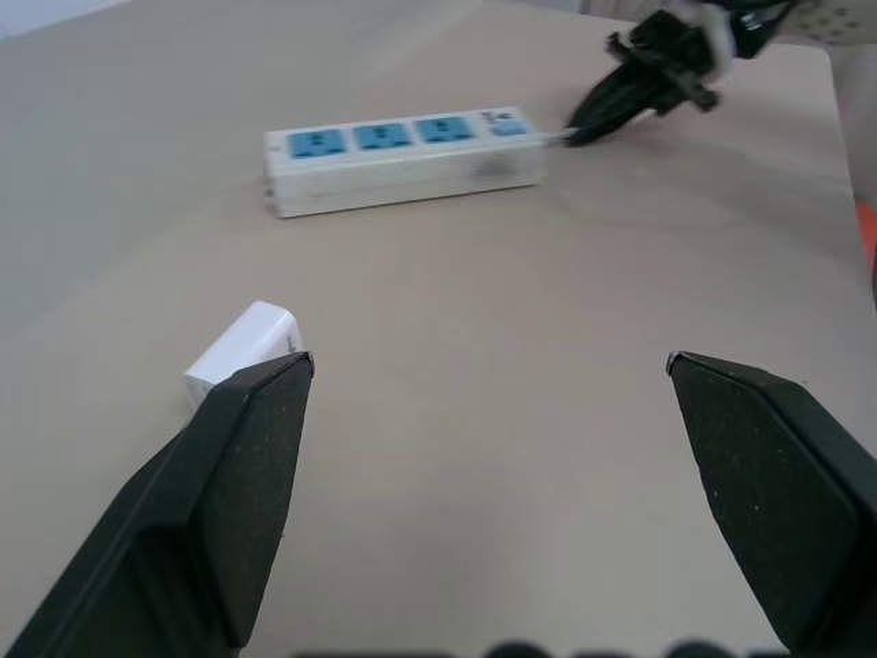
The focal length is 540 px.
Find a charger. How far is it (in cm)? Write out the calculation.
Location: (247, 342)
Opposite edges: (186, 377), (293, 317)
Size in pixels = √((293 - 186)² + (377 - 317)²) = 123 px
True size ≈ 4.6 cm
Depth = focal length · true size / size in pixels = 540 · 4.6 / 123 = 20.2 cm
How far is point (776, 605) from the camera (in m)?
0.071
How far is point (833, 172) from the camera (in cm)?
38.6
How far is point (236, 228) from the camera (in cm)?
31.9
